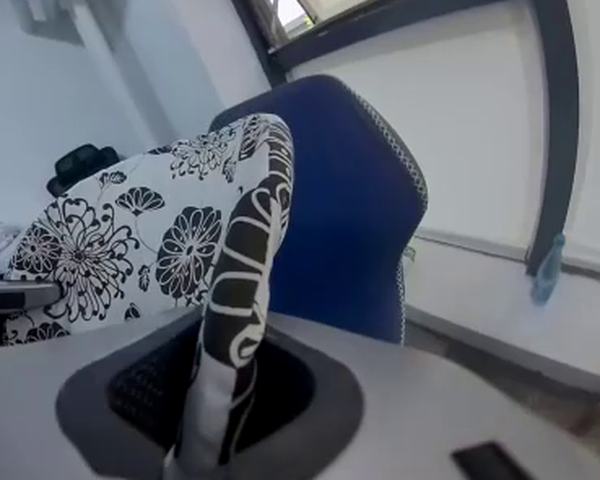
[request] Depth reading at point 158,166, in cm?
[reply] Approximately 24.1 cm.
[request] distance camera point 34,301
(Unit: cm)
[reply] Approximately 17.7 cm.
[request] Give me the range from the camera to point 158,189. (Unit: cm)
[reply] Approximately 23.5 cm.
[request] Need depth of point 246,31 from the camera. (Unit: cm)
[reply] Approximately 63.7 cm.
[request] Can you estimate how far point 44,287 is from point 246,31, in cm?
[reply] Approximately 90.8 cm.
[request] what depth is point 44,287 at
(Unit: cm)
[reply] Approximately 18.6 cm.
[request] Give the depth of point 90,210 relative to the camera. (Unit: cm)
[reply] Approximately 21.6 cm.
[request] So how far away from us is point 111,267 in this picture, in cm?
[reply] Approximately 21.6 cm.
